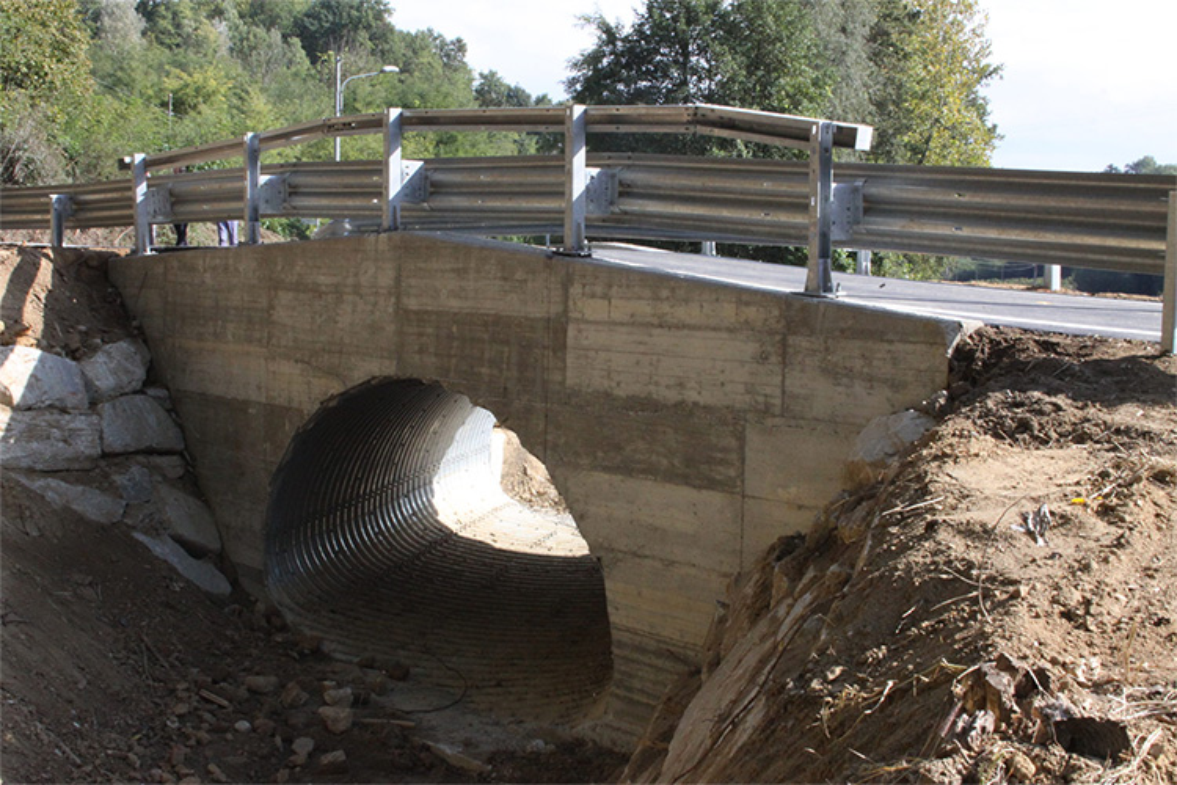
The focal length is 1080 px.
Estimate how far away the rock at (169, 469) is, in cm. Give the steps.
Endpoints: (148, 466), (187, 466)
Actual size: about 33.0 cm
Size in pixels = 187 - 148 = 39 px
Depth = focal length * actual size / size in pixels = 1080 * 33.0 / 39 = 913.8 cm
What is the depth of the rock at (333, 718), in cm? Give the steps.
Endpoints: (317, 713), (353, 713)
Actual size: about 23.7 cm
Size in pixels = 353 - 317 = 36 px
Depth = focal length * actual size / size in pixels = 1080 * 23.7 / 36 = 711.0 cm
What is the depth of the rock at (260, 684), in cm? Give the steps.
Endpoints: (244, 684), (280, 684)
Actual size: about 25.9 cm
Size in pixels = 280 - 244 = 36 px
Depth = focal length * actual size / size in pixels = 1080 * 25.9 / 36 = 777.0 cm
